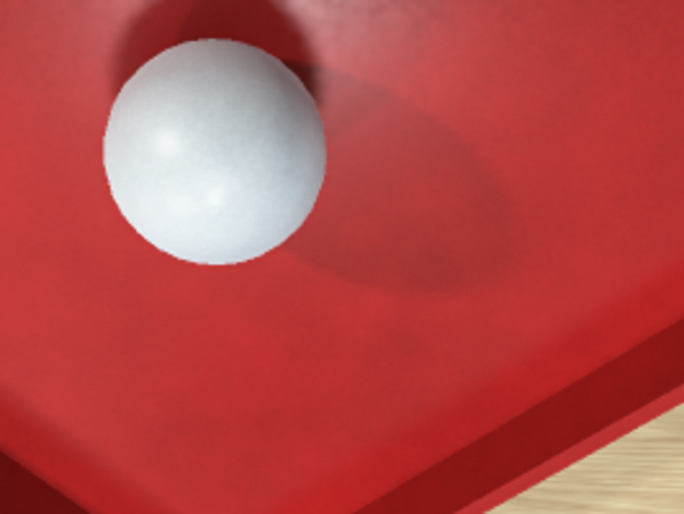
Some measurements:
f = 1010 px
Seen from the camera, the tray at 477,245 lies at a depth of nine inches.
Pixel 438,415 appears at a camera distance of ten inches.
The estimated depth of the ball at 214,152 from the camera is seven inches.
